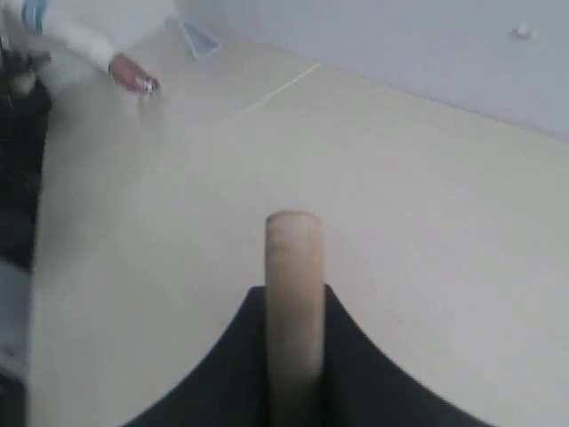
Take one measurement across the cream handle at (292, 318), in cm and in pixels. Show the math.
Physical span ≈ 1.2 cm
Endpoints: (265, 318), (324, 318)
Span in the image = 324 - 265 = 59 px
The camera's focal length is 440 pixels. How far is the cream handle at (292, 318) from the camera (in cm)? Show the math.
Distance = focal length · physical span / span in the image = 440 · 1.2 / 59 = 8.9 cm
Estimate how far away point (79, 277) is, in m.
0.742
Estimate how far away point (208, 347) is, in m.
0.495
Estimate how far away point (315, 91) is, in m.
0.858
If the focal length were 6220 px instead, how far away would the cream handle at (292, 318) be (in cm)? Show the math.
Distance = focal length · physical span / span in the image = 6220 · 1.2 / 59 = 126.5 cm
